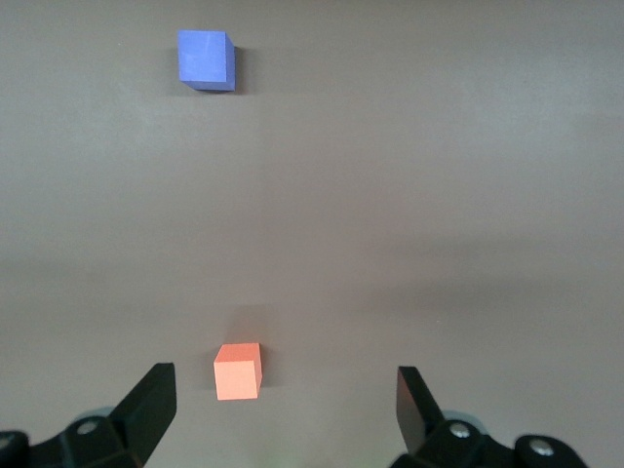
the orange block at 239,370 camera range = 560 mm
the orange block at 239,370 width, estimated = 71 mm
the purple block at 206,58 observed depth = 475 mm
